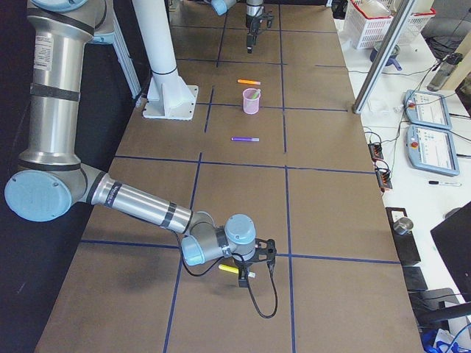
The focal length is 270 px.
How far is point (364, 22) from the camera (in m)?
1.82
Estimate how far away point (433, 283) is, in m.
1.05
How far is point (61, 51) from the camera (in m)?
0.54
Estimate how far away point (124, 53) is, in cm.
123.8
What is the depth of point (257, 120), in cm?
141.0
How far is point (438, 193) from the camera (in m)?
1.28
